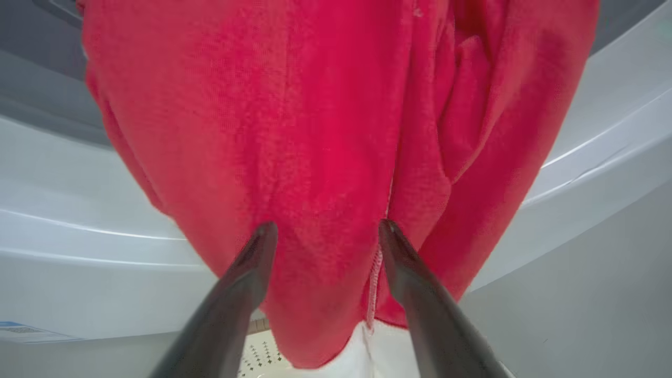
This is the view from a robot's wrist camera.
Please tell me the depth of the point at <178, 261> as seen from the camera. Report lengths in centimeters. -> 19.2
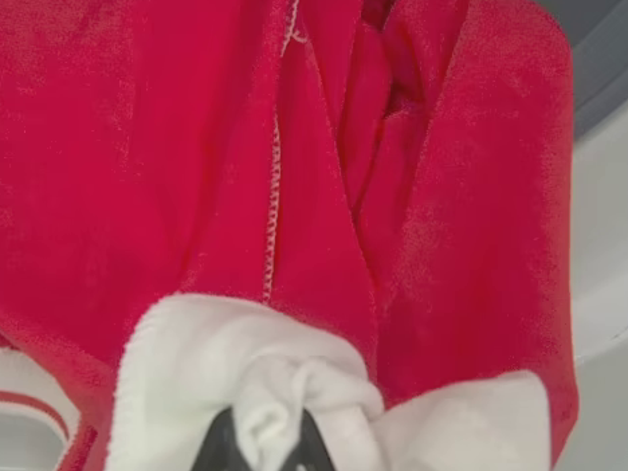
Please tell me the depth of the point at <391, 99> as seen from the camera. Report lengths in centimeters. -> 21.1
